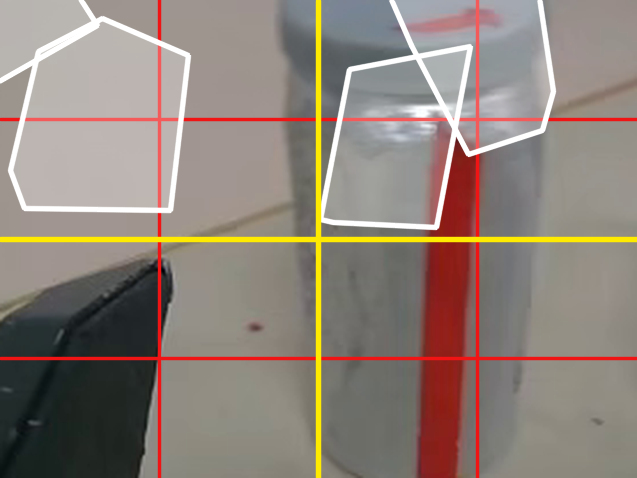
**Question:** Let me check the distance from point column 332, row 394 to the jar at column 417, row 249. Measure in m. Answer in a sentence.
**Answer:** The direct distance between point column 332, row 394 and the jar at column 417, row 249 works out to 0.048 metres.

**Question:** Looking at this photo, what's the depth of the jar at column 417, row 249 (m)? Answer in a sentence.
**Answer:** The jar at column 417, row 249 has a depth from the camera of 0.172 metres.

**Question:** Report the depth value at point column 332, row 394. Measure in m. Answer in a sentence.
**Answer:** The camera's distance to point column 332, row 394 comes out to 0.203 metres.

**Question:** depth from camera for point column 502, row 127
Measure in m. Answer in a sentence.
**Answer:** The camera's distance to point column 502, row 127 comes out to 0.163 metres.

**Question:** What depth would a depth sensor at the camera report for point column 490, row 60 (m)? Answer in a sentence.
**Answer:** The camera's distance to point column 490, row 60 comes out to 0.157 metres.

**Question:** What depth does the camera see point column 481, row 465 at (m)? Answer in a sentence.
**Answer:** Point column 481, row 465 is at a depth of 0.208 metres.

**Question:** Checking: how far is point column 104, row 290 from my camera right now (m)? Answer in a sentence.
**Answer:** The image puts point column 104, row 290 at a depth of 0.088 metres.

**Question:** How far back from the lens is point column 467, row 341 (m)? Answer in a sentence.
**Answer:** The depth of point column 467, row 341 is 0.186 metres.

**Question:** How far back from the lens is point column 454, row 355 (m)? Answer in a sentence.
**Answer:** From the viewpoint of this photo, point column 454, row 355 is 0.187 metres away.

